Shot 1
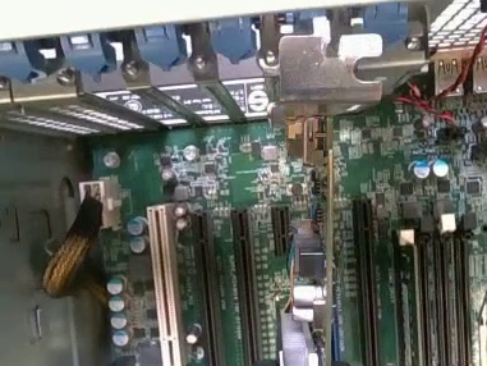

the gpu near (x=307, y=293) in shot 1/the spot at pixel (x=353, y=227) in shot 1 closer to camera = gpu near (x=307, y=293) in shot 1
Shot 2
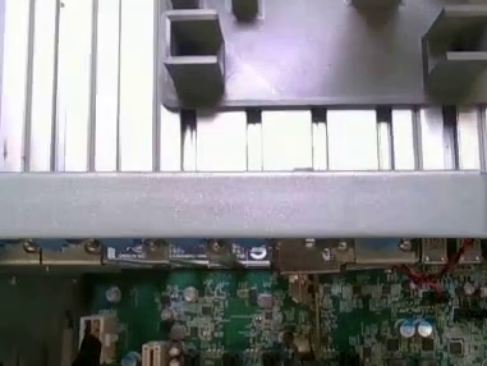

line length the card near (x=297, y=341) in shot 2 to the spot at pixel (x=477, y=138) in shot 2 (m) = 0.163
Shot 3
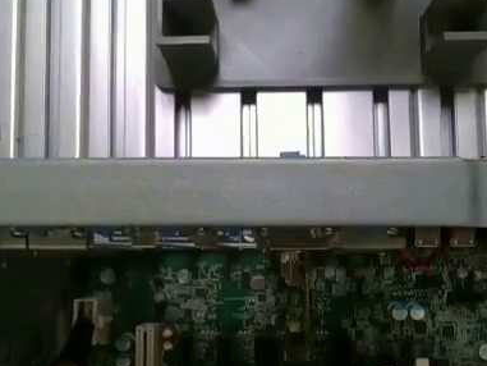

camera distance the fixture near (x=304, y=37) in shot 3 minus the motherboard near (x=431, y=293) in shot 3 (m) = 0.043
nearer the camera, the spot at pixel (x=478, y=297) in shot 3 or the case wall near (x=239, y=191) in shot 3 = case wall near (x=239, y=191) in shot 3
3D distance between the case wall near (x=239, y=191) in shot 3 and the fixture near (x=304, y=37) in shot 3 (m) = 0.205
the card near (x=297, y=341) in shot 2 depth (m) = 0.260
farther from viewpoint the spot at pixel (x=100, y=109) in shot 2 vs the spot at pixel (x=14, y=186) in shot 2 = spot at pixel (x=100, y=109) in shot 2
